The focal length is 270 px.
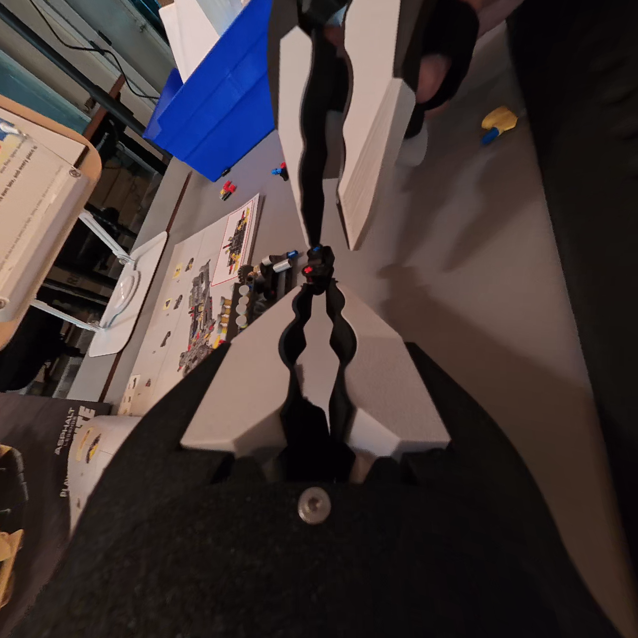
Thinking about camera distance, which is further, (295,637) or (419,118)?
(419,118)

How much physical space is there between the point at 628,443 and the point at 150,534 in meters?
0.135

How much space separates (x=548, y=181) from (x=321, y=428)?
0.581ft

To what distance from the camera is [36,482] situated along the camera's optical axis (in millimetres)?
276

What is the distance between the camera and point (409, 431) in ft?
0.219

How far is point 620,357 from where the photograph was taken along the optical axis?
0.303 feet

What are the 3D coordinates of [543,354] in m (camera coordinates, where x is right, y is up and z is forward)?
(0.097, -0.015, 0.116)

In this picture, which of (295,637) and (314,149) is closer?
(295,637)

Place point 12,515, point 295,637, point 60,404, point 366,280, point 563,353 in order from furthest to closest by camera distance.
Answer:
point 60,404, point 12,515, point 366,280, point 563,353, point 295,637

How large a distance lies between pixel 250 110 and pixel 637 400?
43.7 centimetres

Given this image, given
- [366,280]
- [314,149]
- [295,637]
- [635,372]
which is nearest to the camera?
[295,637]

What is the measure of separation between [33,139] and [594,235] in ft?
1.892

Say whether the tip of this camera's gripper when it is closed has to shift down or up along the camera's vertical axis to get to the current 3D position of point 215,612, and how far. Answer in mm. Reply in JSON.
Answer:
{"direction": "down", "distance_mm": 56}

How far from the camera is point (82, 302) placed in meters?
1.606

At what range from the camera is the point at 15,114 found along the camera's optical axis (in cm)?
34.9

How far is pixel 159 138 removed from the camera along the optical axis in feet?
1.186

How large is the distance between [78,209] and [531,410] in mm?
526

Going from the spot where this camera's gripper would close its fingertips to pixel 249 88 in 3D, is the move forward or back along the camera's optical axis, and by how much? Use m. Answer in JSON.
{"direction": "forward", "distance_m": 0.171}

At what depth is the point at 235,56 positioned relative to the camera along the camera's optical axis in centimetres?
29.5

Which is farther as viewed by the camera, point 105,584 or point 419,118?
point 419,118

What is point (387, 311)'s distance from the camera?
16.9 cm

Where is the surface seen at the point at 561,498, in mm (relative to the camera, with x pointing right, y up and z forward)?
(89, -66, 98)

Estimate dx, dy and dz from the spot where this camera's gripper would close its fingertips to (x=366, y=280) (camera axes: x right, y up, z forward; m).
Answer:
(0.033, 0.012, 0.034)

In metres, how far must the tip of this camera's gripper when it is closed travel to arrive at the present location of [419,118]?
0.099

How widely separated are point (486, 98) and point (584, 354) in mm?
181

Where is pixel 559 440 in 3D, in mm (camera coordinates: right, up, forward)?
(93, -47, 104)

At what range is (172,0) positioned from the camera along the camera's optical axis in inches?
113.74
